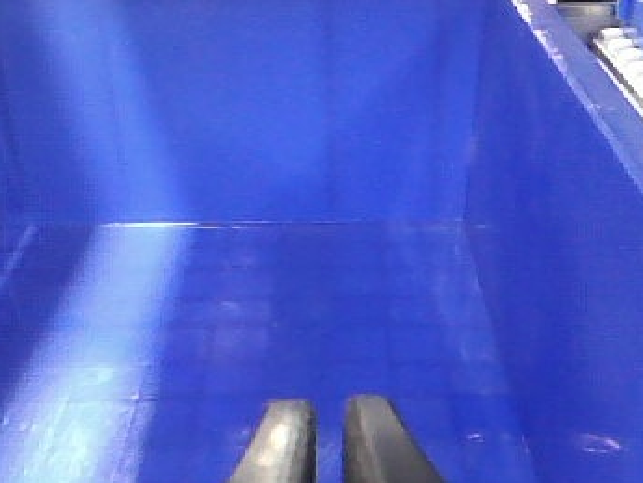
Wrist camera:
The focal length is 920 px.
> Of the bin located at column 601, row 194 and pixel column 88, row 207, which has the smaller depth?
The bin located at column 601, row 194.
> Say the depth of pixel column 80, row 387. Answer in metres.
0.463 metres.
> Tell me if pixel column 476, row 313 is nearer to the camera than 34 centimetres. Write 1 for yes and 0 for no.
0
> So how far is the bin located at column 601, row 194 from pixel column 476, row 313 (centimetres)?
20.2 centimetres.
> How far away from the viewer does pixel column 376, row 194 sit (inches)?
23.7 inches.
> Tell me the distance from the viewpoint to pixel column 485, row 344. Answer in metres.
0.486 metres.
